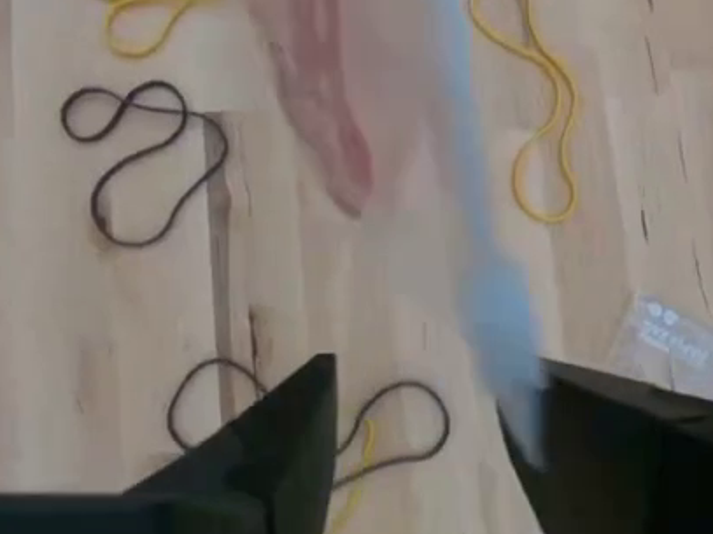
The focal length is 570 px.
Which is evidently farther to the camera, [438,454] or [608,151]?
[608,151]

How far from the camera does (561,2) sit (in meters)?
0.322

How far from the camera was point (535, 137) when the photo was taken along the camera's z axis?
0.308 metres

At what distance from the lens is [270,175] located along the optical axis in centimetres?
28.8

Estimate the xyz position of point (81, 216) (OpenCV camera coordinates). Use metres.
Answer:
(-0.133, -0.024, 0.274)

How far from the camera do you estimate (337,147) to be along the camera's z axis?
11.58 inches

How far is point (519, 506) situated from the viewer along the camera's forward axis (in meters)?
0.279

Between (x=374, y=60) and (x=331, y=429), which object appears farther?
(x=374, y=60)

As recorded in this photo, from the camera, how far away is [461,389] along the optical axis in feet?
0.932

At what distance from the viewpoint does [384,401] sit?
279 mm

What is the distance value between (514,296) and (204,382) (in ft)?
0.531

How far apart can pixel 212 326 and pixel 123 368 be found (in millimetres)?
45

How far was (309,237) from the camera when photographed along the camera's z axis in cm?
28.6

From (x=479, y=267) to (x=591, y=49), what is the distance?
0.472 feet

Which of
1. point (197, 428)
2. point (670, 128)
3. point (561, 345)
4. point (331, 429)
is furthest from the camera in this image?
point (670, 128)

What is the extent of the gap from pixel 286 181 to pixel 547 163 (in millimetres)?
141

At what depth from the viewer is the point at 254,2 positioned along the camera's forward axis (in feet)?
0.984

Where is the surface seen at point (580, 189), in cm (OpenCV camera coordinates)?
(12.2, -4.2, 30.7)

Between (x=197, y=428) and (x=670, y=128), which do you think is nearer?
(x=197, y=428)

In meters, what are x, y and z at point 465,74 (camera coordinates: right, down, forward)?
(0.059, -0.105, 0.308)

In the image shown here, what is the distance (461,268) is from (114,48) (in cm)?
20.9

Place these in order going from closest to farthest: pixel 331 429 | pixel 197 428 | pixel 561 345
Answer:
pixel 331 429 → pixel 197 428 → pixel 561 345

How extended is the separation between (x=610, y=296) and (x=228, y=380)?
0.203 metres
